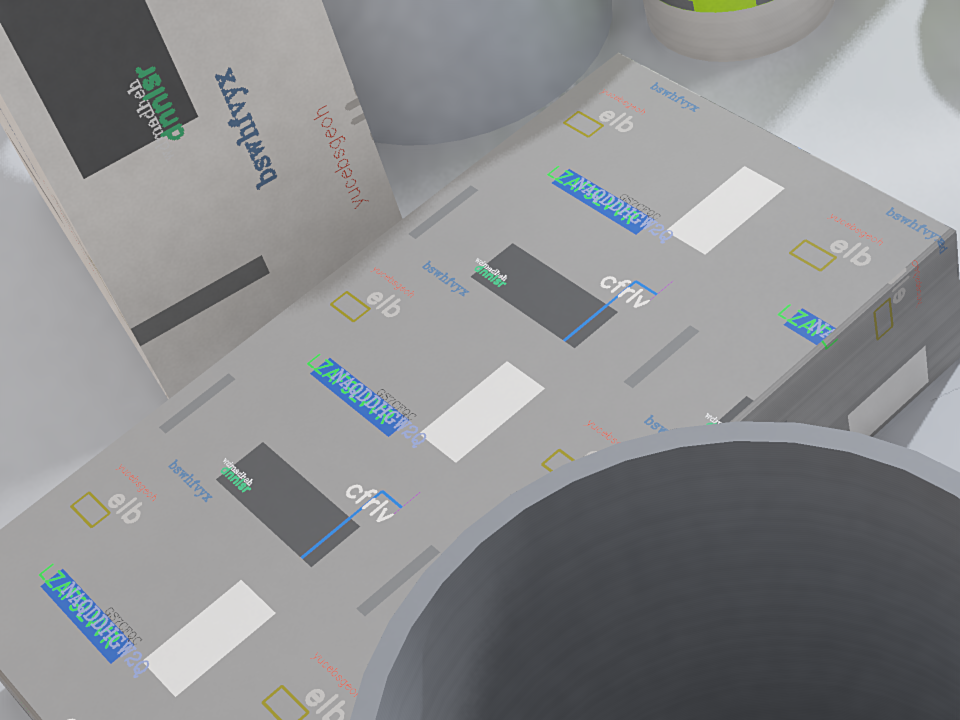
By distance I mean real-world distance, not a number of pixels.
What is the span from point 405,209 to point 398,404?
0.10m

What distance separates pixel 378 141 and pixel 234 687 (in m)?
0.18

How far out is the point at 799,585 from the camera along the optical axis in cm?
24.2

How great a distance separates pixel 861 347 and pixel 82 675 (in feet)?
0.49

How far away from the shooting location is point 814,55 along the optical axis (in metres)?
0.44

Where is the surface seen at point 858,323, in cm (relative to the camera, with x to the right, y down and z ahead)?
(6.8, -0.7, 33.4)

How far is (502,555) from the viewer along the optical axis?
0.736ft

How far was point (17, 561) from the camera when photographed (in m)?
0.34

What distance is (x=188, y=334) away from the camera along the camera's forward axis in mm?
394

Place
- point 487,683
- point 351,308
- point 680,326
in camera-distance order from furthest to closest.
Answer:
point 351,308 > point 680,326 > point 487,683

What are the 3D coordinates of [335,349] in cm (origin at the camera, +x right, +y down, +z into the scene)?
(-2.8, -0.2, 35.7)

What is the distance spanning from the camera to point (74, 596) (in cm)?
33.1

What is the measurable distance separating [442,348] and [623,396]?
1.52 inches

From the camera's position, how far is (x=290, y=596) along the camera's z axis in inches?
12.60

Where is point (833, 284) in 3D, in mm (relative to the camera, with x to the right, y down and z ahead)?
(65, -14, 338)

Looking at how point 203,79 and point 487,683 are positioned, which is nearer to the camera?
point 487,683

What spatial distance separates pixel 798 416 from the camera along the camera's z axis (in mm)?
336

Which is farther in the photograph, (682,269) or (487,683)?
(682,269)

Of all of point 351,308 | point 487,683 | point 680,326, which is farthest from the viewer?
point 351,308

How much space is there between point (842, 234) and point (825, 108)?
3.35 inches

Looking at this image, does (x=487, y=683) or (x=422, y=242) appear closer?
(x=487, y=683)

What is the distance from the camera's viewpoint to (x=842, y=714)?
0.27 meters
